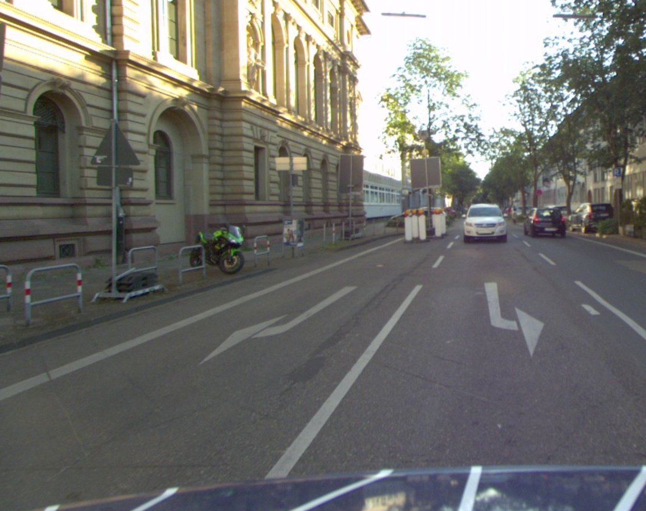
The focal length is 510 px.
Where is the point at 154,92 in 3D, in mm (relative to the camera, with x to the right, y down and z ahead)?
(-4686, -4919, 17009)

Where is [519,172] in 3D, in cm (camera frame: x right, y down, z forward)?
(2094, -885, 5100)

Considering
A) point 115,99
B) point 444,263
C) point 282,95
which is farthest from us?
point 282,95

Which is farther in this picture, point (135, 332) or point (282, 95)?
point (282, 95)

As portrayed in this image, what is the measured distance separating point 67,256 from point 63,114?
3566 millimetres

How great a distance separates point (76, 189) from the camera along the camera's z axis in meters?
15.2

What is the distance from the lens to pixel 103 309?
10.1 m

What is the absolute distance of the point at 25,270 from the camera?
13.6 meters

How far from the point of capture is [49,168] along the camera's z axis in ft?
49.8

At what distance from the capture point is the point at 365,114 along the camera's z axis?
4467cm

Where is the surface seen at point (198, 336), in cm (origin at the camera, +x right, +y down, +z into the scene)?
(-153, 106, 782)

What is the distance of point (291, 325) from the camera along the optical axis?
26.2ft

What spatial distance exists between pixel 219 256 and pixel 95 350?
19.7 feet

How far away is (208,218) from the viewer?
20.1m

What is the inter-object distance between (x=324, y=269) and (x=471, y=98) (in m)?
24.9

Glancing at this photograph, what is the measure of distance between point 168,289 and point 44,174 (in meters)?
5.57

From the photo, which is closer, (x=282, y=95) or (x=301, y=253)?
(x=301, y=253)

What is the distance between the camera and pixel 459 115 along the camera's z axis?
39.3m

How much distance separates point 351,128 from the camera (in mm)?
35781

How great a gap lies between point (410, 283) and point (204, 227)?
10479 millimetres

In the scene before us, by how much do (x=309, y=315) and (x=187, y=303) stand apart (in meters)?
3.03

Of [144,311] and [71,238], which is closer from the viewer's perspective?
[144,311]

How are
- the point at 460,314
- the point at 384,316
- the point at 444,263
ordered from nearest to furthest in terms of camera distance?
1. the point at 460,314
2. the point at 384,316
3. the point at 444,263
